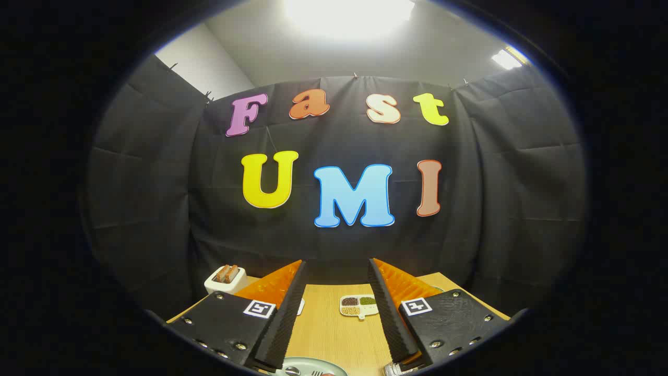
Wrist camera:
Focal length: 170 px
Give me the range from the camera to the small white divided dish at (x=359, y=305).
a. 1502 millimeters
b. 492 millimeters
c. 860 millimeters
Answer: b
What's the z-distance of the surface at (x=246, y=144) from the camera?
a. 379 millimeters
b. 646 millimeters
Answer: b
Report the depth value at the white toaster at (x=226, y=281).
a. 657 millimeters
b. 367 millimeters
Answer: b
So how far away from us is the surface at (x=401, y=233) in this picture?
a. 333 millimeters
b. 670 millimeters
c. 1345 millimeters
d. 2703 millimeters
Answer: b
